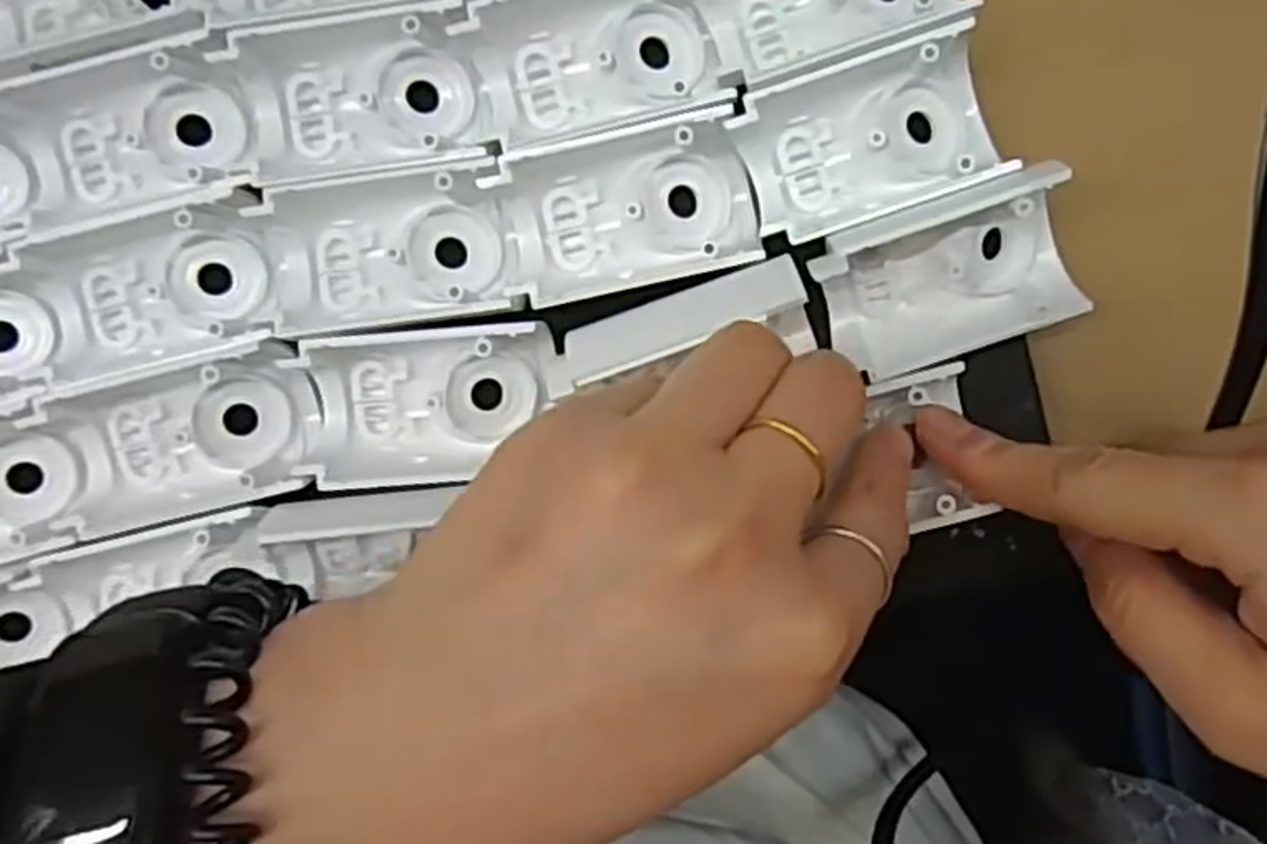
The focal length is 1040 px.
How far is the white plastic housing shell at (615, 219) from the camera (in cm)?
23.6
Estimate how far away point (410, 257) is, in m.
0.23
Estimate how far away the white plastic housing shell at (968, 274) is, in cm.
23.3
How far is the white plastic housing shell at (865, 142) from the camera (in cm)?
23.4
